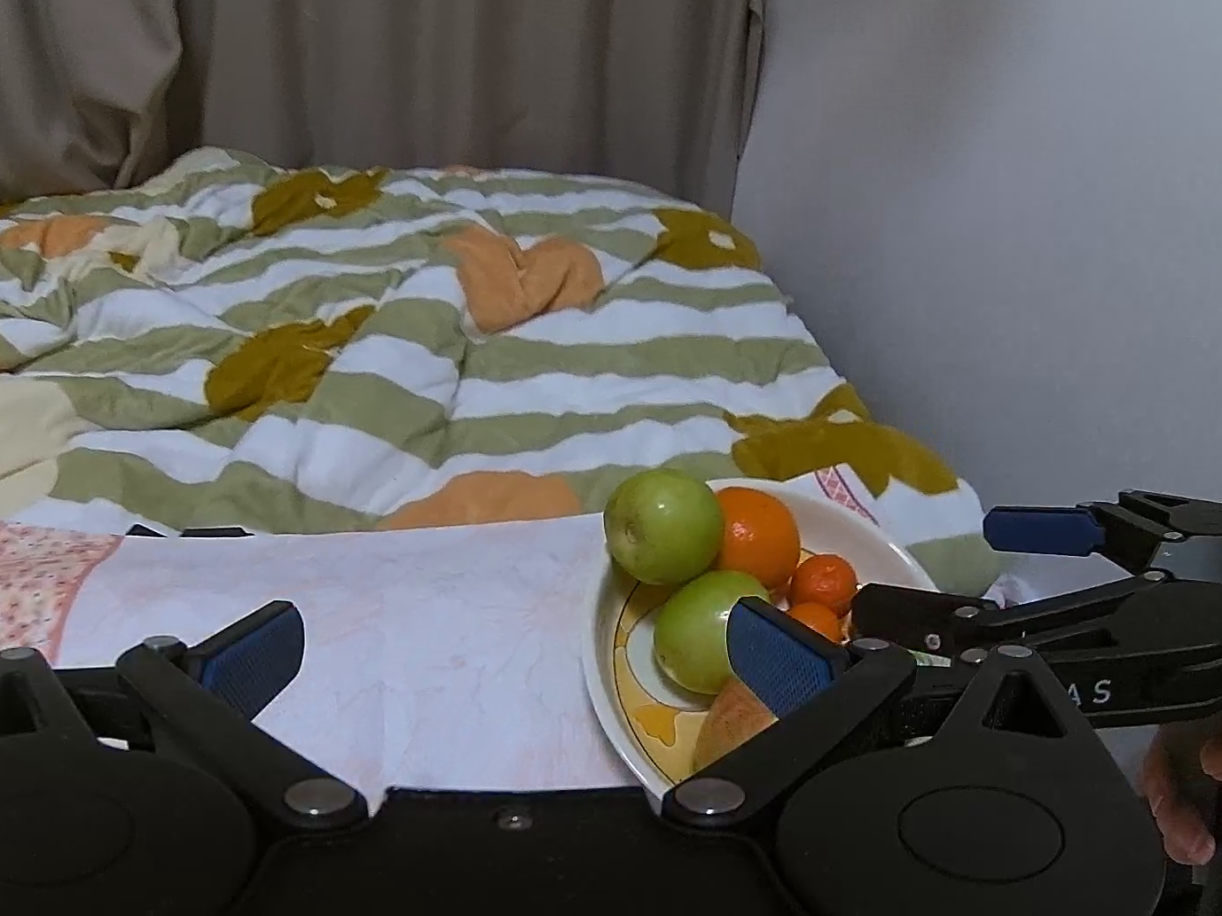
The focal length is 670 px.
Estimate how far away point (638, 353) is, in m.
0.789
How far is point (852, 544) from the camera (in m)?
0.329
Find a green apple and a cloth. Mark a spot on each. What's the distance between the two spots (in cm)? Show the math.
Green apple: at (702, 628), depth ≈ 26.0 cm
Cloth: at (427, 628), depth ≈ 30.3 cm
Offset in the image plane ≈ 11.9 cm
Depth offset = 30.3 − 26.0 = 4.3 cm
Distance = √(offset in the image plane² + depth offset²) = √(11.9² + 4.3²) = 12.7 cm
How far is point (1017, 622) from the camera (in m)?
0.137
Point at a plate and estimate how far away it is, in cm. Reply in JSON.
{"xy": [891, 562], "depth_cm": 31.6}
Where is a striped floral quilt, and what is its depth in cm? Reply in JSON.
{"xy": [356, 362], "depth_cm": 65.6}
